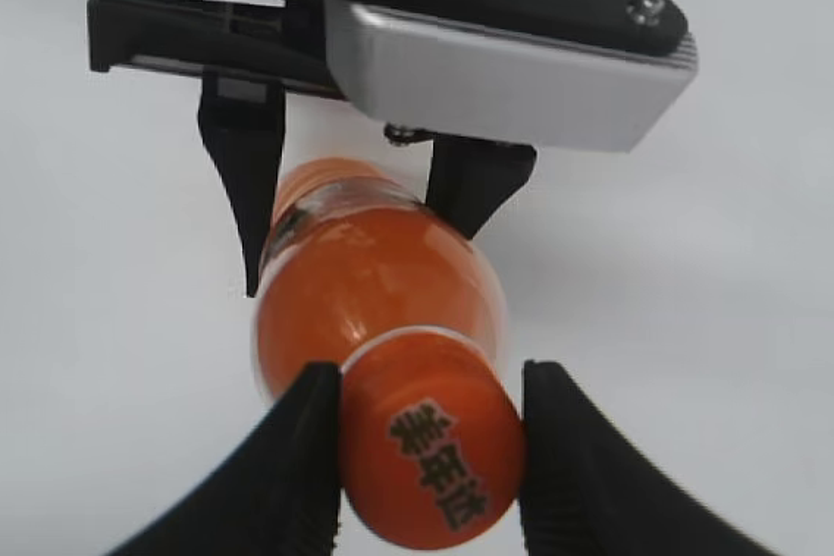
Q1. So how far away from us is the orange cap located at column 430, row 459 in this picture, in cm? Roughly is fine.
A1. 11 cm

